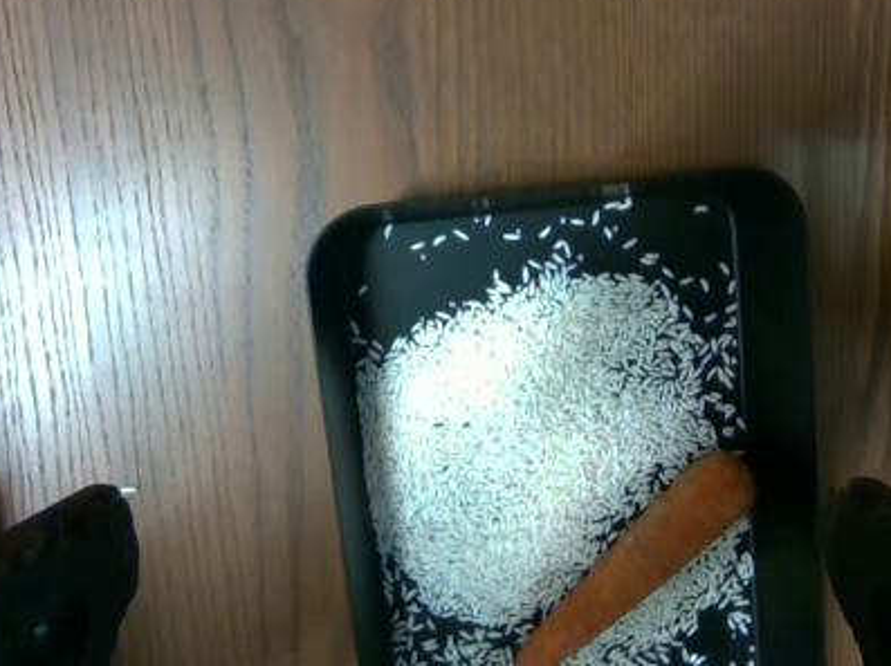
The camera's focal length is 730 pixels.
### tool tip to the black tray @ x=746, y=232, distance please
9.7 in

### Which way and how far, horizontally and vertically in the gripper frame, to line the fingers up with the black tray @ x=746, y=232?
right: 4.5 in / down: 2.0 in

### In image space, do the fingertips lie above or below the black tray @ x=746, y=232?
below

